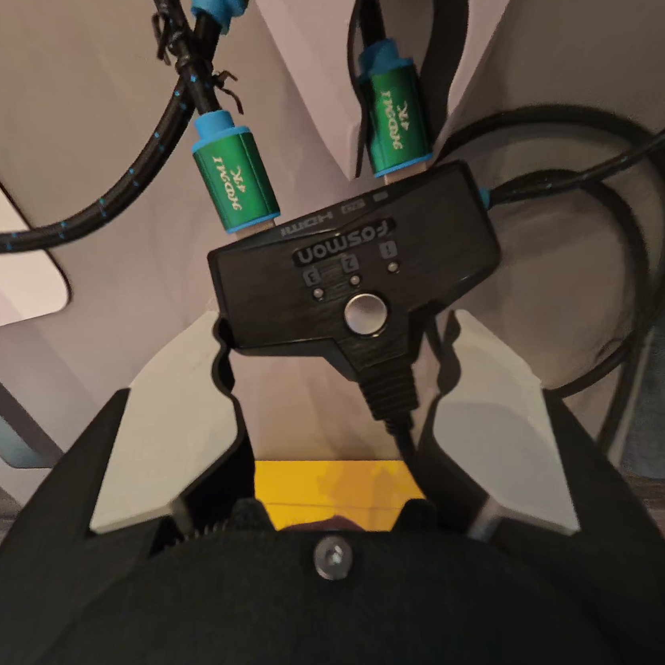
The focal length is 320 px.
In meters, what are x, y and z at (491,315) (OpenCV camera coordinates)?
(0.106, -0.011, 0.212)

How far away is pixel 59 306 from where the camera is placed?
0.894 feet

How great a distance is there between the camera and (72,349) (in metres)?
0.301

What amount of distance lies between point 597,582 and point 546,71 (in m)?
0.197

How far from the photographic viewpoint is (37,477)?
1.452 feet

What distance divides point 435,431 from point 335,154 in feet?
0.288

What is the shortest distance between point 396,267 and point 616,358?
0.634 ft

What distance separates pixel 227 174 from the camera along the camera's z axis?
9.9 cm

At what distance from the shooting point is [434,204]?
10.1 centimetres

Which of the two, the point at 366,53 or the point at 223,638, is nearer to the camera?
the point at 223,638

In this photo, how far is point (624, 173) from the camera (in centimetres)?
16.1

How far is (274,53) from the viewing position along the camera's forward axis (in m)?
0.164

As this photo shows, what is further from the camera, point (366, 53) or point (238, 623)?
point (366, 53)

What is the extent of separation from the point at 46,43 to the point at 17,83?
0.034 meters

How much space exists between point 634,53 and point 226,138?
0.596ft

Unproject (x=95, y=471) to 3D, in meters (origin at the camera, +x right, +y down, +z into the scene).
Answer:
(-0.048, 0.028, 0.066)

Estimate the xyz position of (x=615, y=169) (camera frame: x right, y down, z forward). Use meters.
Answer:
(0.130, -0.075, 0.146)

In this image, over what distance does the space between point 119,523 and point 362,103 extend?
0.111m

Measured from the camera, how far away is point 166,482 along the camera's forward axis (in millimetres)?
63

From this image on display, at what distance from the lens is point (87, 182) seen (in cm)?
21.7
